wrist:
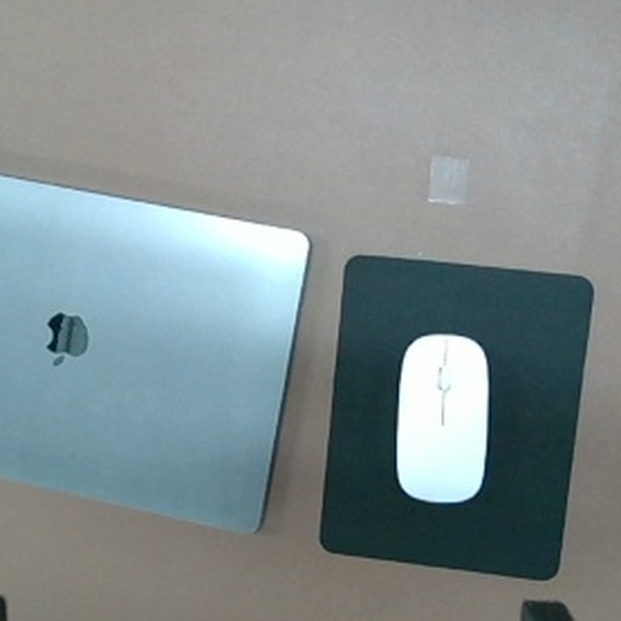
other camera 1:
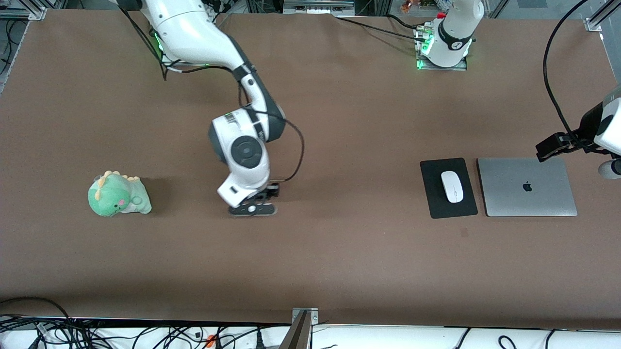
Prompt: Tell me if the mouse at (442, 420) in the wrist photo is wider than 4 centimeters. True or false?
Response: True.

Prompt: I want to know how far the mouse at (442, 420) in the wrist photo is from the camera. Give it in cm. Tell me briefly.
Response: That's 57.2 centimeters.

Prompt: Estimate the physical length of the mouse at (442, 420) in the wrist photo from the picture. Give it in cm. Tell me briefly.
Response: Roughly 11.4 centimeters.

